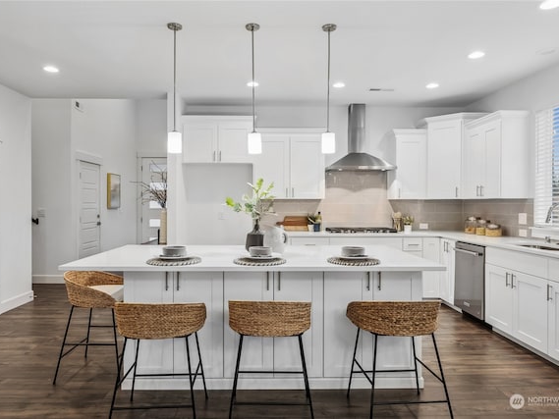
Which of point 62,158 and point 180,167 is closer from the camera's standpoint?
point 180,167

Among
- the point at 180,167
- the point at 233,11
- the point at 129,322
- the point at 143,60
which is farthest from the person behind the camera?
the point at 180,167

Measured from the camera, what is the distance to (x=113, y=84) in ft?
13.9

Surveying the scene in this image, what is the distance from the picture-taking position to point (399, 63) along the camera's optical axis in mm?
3670

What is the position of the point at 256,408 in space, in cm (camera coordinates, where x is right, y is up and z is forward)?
(-14, -127, 232)

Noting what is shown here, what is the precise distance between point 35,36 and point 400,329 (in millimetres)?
3577

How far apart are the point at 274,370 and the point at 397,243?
272cm

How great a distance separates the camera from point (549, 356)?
120 inches

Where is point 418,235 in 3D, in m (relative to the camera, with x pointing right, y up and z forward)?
(1.75, -0.34, 4.70)

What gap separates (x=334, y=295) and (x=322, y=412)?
0.73m

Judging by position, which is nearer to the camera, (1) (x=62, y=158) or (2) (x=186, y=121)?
(2) (x=186, y=121)

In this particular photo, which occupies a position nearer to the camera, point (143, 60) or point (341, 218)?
point (143, 60)

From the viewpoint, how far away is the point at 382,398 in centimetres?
246

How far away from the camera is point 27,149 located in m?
4.72

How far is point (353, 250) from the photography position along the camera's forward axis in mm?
2554

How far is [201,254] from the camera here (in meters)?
2.79

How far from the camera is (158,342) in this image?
251 centimetres

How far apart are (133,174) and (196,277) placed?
601 cm

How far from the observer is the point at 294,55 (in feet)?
11.2

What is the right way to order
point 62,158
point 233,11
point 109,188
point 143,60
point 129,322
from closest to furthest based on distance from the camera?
1. point 129,322
2. point 233,11
3. point 143,60
4. point 62,158
5. point 109,188

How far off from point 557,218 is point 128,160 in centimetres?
724

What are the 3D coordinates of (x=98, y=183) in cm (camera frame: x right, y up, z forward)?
(-329, 48, 655)

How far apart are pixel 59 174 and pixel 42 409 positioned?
432 centimetres
